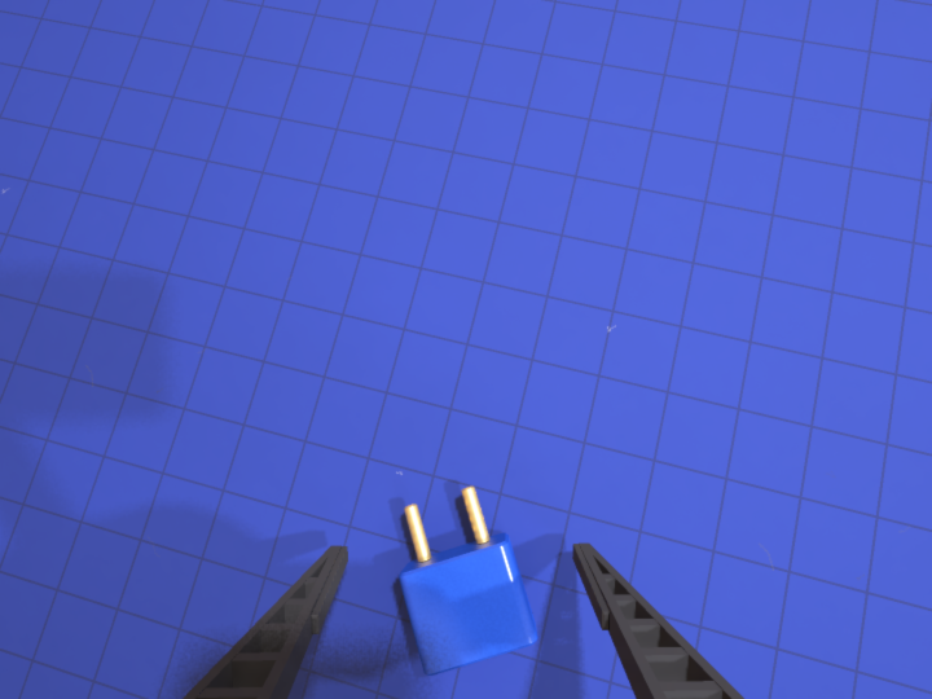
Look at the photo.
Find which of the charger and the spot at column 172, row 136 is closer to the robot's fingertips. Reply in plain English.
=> The charger is the closer one.
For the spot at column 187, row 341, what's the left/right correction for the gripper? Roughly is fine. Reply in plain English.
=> Close to 10 cm to the left.
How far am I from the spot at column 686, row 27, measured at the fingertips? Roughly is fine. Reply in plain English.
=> roughly 20 cm
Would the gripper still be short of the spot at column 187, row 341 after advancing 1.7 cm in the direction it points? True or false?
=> True
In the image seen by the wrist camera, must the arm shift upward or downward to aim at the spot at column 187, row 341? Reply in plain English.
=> Up, in its own frame.
